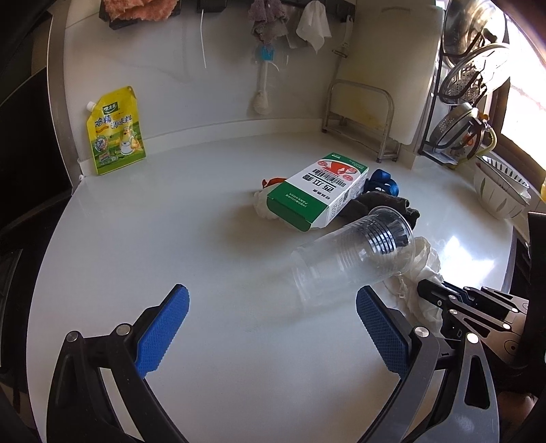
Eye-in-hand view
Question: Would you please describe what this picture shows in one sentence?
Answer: A gripper with blue-padded fingers reaches over a white kitchen counter that holds a clear plastic cup on its side, a green and white box, a crumpled clear wrapper and a yellow-green pouch, with strainers hanging at the right.

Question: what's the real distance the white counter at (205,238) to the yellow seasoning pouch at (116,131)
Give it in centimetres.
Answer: 35.5

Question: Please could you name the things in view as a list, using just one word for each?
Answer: Counter, pouch, box, cup, wrapper, strainers, basket, rack, cloths, gripper

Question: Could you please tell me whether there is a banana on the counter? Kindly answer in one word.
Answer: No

